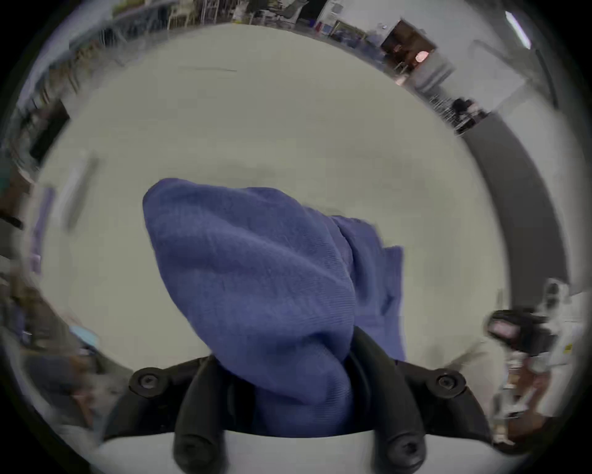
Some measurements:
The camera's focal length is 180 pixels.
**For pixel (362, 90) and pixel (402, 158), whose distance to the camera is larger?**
Pixel (362, 90).

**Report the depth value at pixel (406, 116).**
About 50.1 cm.

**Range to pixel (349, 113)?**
About 34.4 cm.

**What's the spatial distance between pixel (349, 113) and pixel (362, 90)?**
About 23.9 cm.

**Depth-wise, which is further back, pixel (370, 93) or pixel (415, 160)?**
Pixel (370, 93).

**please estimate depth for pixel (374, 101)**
About 43.3 cm.

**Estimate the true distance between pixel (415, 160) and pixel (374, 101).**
About 25.8 cm.

